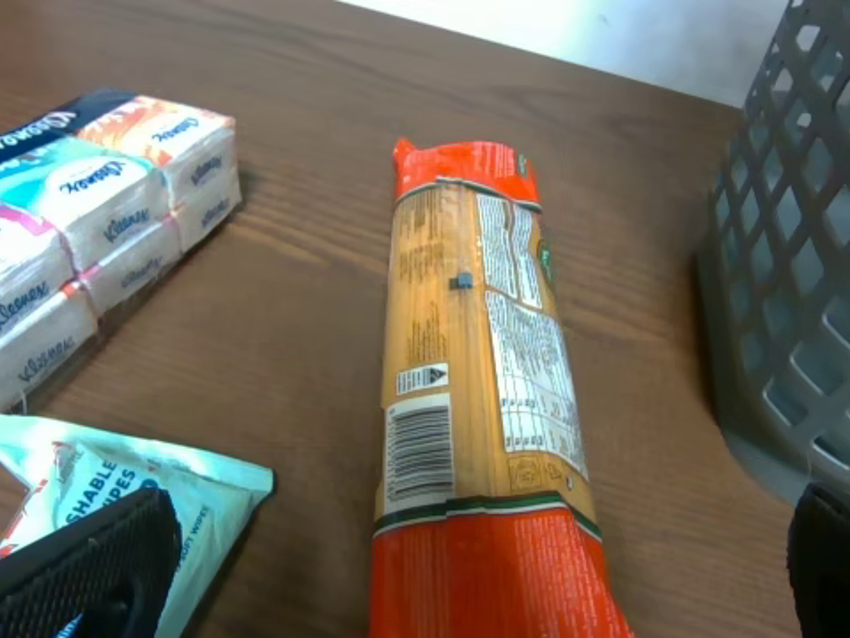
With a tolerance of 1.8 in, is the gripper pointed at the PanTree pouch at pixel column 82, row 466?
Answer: Nope
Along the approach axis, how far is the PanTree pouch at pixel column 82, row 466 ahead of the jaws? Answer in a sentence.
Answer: The approach depth from the fingertips to the PanTree pouch at pixel column 82, row 466 is about 5.8 cm.
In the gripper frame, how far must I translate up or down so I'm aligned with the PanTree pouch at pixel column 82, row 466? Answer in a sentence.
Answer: In gripper coordinates, the vertical correction needed to align with the PanTree pouch at pixel column 82, row 466 is 3.9 cm down.
